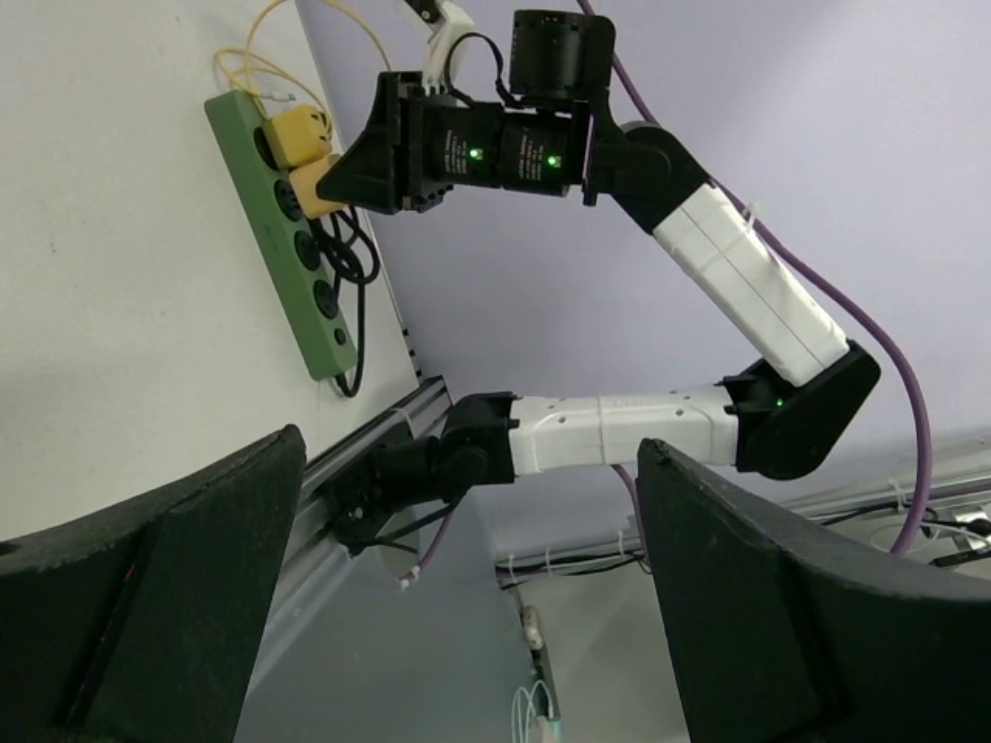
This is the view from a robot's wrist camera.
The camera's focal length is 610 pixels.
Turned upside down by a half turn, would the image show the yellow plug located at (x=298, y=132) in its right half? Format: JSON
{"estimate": "yes"}
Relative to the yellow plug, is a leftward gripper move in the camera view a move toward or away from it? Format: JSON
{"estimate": "toward"}
